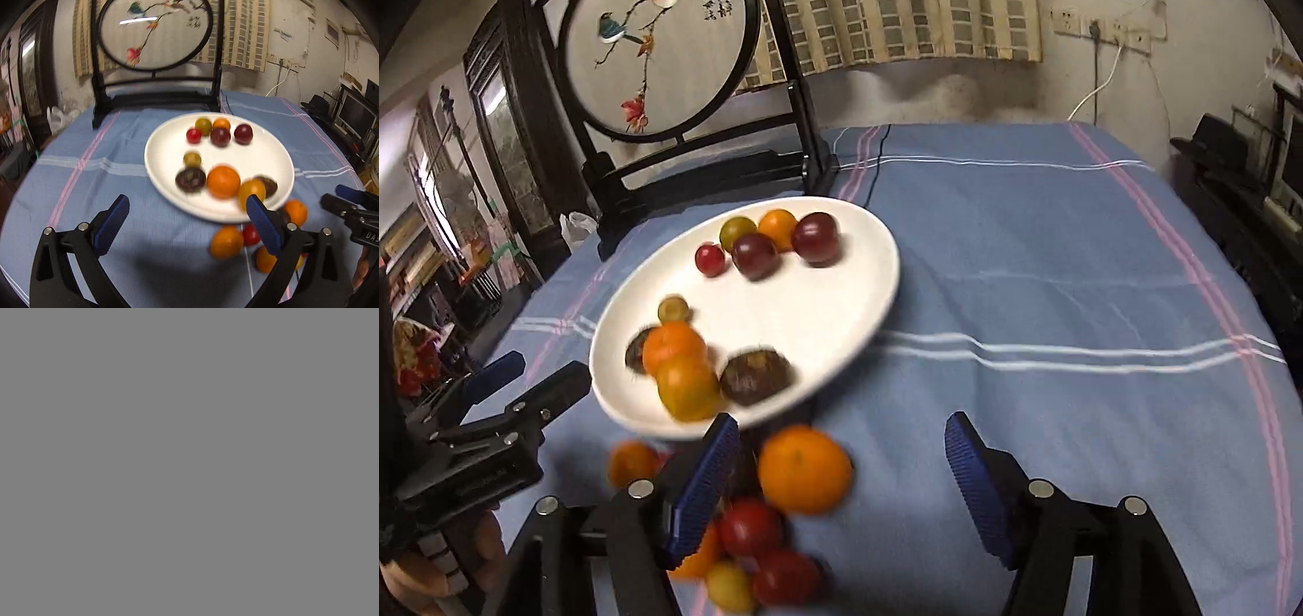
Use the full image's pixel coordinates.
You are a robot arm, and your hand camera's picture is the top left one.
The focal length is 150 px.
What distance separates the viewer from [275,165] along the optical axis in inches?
9.30

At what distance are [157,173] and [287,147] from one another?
309 millimetres

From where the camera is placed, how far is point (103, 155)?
0.840 feet

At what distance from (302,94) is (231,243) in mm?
1450

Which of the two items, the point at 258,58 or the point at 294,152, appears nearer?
the point at 294,152

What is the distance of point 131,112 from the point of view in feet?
1.295

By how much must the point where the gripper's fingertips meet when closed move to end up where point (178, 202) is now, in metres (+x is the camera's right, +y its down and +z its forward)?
(-0.010, 0.017, 0.024)

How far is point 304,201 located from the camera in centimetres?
18.4

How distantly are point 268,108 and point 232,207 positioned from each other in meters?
0.459

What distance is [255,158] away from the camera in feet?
0.854

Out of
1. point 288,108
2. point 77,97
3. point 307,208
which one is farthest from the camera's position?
point 77,97

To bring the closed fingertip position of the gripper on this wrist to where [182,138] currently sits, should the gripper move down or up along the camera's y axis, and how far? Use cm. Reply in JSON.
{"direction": "up", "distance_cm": 6.9}

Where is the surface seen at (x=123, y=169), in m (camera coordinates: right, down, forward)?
(-0.110, 0.024, 0.233)

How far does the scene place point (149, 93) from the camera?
0.370m

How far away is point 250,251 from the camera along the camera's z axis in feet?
0.455

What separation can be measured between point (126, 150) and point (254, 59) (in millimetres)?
972

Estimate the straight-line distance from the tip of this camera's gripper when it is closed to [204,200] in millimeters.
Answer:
68

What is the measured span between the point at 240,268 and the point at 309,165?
0.280 meters

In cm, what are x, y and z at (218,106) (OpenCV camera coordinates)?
(7.9, -12.9, 35.4)

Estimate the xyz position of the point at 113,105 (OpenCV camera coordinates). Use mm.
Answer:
(-222, -152, 377)

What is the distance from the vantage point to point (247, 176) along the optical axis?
228 mm

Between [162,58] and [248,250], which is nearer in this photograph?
[248,250]

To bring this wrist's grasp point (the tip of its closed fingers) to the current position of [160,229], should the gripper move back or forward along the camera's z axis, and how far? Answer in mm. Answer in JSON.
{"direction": "forward", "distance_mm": 32}

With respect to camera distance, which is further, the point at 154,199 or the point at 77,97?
the point at 77,97

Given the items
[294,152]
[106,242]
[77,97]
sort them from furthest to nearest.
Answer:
[77,97] → [294,152] → [106,242]

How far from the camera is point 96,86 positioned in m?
0.320

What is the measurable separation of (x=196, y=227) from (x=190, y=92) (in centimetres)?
33.8
